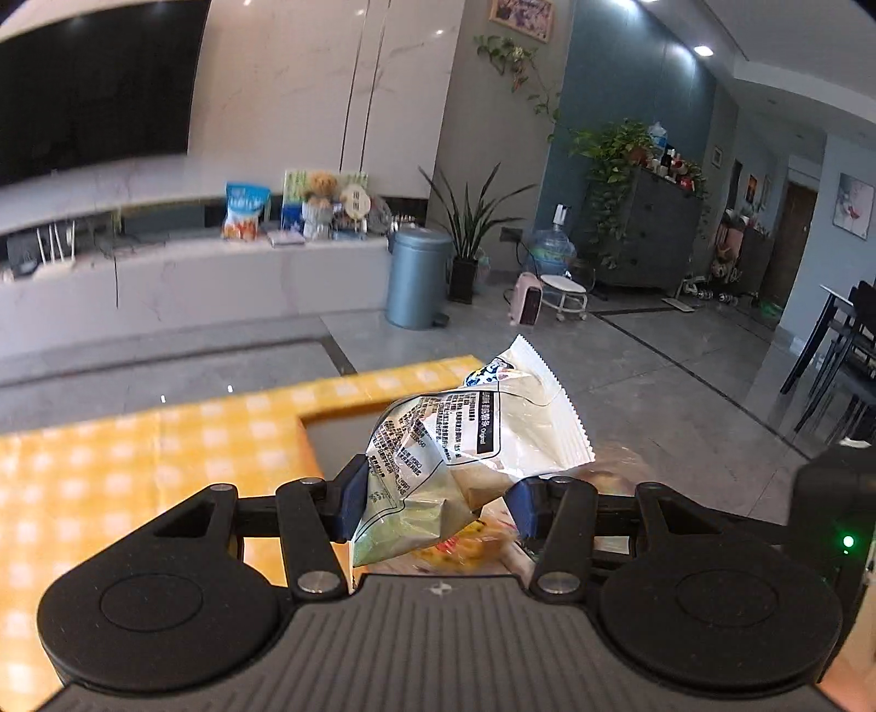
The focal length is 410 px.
Seen from the wrist camera, is moving the white marble console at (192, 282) toward the grey bin at (418, 287) a move to the right or to the left? right
In terms of width, is the grey bin at (418, 287) smaller than 0.45m? yes
Getting the grey bin at (418, 287) to the snack bag at (247, 201) means moving it which way on screen, right or left? left
